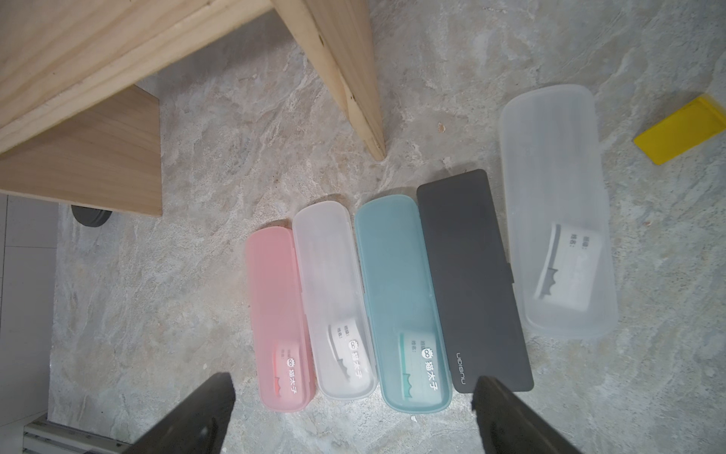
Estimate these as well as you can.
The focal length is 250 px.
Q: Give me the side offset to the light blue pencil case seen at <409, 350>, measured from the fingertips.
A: Right 6.1 cm
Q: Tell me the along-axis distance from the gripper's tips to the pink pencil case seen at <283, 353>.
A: 17.6 cm
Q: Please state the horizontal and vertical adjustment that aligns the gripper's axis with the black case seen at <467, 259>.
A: Right 11.4 cm / down 4.1 cm
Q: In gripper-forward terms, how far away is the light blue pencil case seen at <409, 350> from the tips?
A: 13.5 cm
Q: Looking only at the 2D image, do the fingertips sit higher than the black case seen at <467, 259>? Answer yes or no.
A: No
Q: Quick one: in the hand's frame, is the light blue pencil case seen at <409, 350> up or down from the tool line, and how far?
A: Down 13.4 cm
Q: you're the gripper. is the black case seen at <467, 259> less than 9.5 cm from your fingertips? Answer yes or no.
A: No
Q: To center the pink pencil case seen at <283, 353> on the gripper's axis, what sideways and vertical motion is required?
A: Left 9.1 cm / down 18.6 cm
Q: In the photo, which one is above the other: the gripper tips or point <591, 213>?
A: Point <591, 213>
